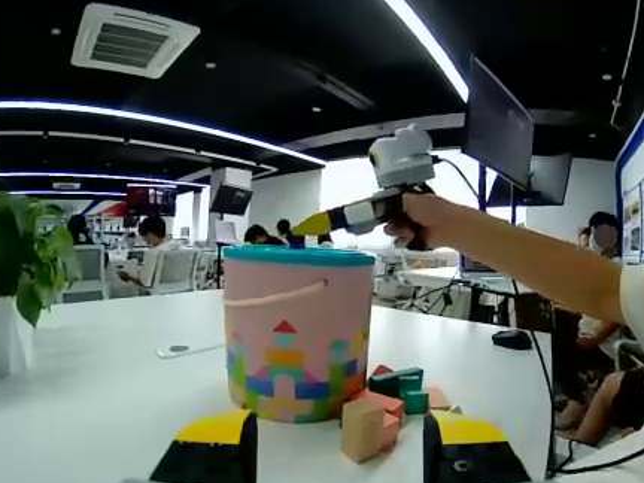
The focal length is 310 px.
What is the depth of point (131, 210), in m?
2.934
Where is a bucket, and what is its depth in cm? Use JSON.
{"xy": [297, 303], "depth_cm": 32.7}
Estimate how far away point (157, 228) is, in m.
2.314
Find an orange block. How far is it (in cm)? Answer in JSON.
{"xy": [395, 412], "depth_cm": 33.5}
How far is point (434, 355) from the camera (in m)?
0.601
